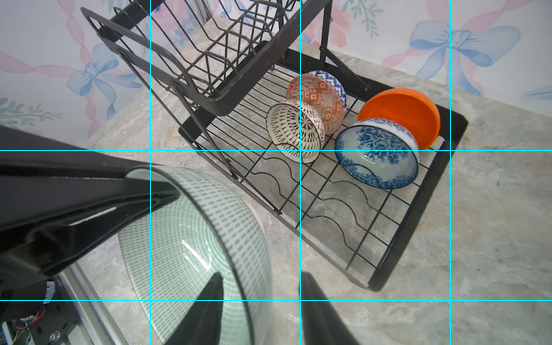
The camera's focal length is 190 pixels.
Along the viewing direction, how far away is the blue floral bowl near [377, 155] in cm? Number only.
33.1
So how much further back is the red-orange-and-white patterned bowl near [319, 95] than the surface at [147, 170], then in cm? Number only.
28.2
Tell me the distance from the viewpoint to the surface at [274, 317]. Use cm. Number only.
29.6
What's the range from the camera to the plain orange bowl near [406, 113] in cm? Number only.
30.0
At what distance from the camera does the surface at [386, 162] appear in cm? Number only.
32.3
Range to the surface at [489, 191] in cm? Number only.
30.9
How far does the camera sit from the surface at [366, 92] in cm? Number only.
36.6
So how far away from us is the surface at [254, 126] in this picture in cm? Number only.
43.9
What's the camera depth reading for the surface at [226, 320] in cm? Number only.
12.1
